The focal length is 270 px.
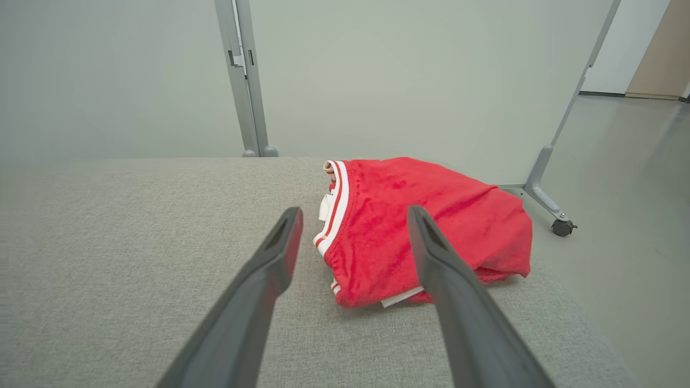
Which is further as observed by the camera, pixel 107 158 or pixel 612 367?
pixel 107 158

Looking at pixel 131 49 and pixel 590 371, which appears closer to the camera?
pixel 590 371

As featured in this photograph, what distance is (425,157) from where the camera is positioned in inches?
33.32

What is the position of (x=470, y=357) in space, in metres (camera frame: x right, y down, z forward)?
(0.029, 0.039, 0.061)

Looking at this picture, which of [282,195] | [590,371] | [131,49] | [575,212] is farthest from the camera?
[575,212]

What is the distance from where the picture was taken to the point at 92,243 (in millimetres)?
272

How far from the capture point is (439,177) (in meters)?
0.291

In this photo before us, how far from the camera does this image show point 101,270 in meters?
0.245

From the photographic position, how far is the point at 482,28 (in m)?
0.669

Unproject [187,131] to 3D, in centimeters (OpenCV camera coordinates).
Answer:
(-43.7, -16.6, 73.8)

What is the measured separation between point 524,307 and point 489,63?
69.6cm

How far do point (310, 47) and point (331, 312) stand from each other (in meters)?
0.643

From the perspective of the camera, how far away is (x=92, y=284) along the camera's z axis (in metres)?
0.232

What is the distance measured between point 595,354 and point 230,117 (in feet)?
2.655

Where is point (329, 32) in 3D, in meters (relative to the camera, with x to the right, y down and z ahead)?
(-0.036, -0.390, 0.650)

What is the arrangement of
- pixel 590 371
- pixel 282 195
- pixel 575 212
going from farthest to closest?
pixel 575 212 > pixel 282 195 > pixel 590 371

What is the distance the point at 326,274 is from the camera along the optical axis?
0.252 meters

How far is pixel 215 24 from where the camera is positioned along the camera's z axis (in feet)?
2.028

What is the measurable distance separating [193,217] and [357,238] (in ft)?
0.667

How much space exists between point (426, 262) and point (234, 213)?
0.923 ft

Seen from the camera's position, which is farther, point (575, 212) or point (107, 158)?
point (575, 212)

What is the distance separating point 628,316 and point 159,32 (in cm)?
153.7

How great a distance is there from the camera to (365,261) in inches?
8.50
